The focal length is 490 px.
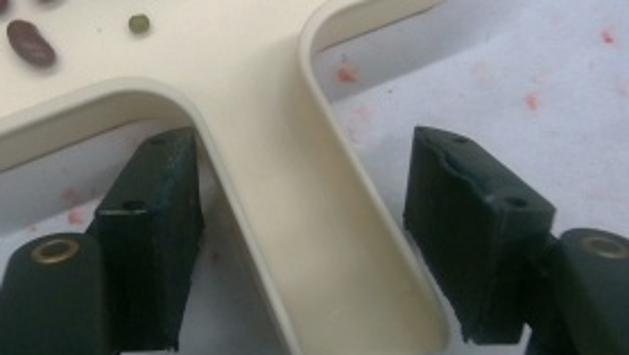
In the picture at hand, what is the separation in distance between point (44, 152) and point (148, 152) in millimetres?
36

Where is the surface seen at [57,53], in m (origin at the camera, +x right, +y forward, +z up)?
(-0.062, 0.115, 0.030)

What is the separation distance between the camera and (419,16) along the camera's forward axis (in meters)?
0.129

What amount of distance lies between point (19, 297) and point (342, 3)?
0.249 ft

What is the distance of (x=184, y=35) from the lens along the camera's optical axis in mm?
120

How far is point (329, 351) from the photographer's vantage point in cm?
10.0

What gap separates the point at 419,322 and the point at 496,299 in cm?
3.5

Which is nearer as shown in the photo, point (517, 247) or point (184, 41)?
point (517, 247)

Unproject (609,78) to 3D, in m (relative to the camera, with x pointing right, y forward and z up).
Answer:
(0.073, 0.129, 0.025)

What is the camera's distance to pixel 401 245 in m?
0.097

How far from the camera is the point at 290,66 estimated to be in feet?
0.394

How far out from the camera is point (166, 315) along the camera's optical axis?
70 mm

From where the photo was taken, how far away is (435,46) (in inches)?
4.99

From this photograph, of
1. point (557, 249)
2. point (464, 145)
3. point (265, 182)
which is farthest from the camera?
point (265, 182)

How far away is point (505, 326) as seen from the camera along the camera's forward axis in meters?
0.074

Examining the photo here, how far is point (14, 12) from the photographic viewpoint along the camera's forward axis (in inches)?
4.60

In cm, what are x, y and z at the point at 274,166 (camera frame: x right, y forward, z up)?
(-0.9, 11.2, 0.2)

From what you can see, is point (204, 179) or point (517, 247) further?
point (204, 179)

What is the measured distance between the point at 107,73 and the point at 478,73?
0.090 m

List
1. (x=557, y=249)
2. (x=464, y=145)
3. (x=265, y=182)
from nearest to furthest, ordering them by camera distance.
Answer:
(x=557, y=249)
(x=464, y=145)
(x=265, y=182)

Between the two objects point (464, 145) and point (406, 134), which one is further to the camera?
point (406, 134)

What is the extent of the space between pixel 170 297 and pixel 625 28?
0.132 m

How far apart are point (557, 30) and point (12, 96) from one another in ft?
0.446
